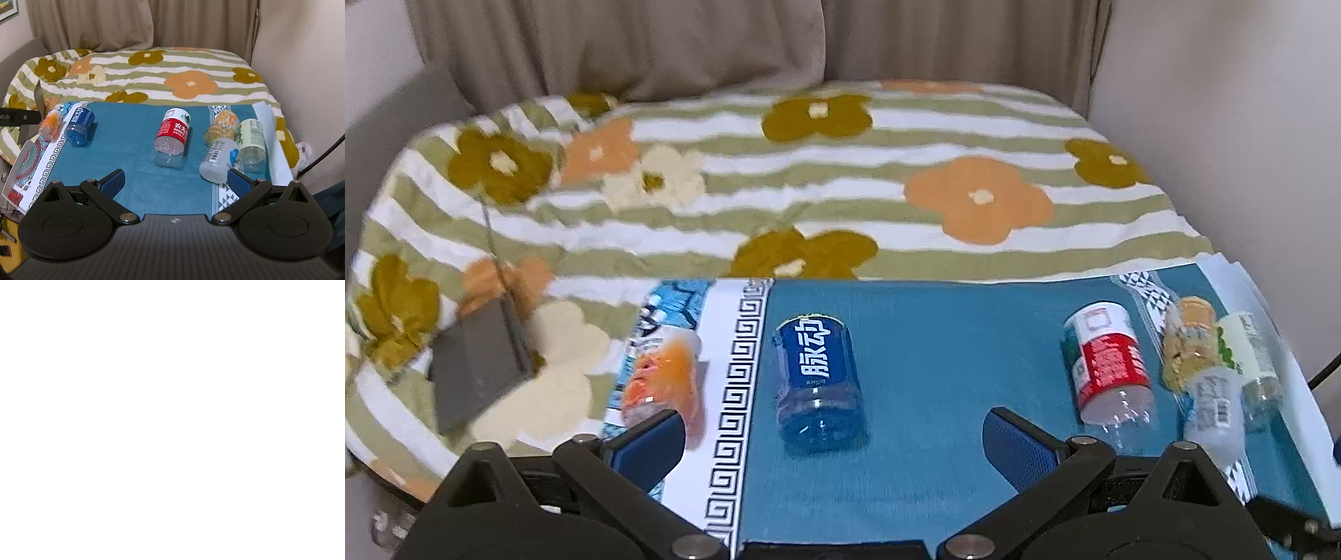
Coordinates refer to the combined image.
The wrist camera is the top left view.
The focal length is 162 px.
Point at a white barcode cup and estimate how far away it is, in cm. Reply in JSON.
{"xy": [218, 160], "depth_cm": 27.0}
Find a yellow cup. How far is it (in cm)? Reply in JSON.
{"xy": [222, 127], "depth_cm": 32.5}
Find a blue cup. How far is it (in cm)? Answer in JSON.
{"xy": [80, 127], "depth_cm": 33.5}
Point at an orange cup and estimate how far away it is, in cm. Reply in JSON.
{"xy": [51, 125], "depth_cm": 35.3}
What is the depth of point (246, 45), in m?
1.172
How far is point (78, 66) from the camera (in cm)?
107.7
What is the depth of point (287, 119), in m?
0.819
